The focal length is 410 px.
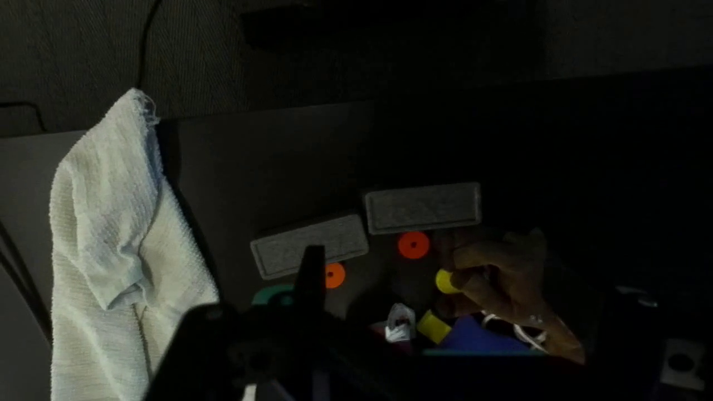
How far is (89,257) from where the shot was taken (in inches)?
16.75

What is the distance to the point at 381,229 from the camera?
44.7 cm

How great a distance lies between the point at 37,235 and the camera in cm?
45.9

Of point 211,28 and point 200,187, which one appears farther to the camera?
point 211,28

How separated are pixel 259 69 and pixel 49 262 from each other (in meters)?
0.799

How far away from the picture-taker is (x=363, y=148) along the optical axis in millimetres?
449

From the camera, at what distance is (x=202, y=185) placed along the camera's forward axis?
453 millimetres

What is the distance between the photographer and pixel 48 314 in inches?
18.93

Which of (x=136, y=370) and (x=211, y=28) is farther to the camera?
(x=211, y=28)

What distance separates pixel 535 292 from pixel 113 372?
0.477 meters

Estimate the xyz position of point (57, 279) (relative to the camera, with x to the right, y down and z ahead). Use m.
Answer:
(-0.329, 0.084, 0.448)

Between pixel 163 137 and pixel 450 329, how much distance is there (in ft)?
1.304

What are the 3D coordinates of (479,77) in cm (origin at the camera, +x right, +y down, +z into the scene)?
(34.0, -35.3, 115.3)

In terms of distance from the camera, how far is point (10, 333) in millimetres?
485

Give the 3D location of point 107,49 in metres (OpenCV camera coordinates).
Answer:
(-0.681, -0.417, 1.111)

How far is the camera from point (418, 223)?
1.466ft

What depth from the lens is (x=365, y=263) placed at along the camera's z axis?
0.482 m

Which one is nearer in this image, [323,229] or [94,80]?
[323,229]

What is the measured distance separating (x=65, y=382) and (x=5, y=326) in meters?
0.100

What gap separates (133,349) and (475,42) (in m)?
1.068

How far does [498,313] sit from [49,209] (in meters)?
0.511
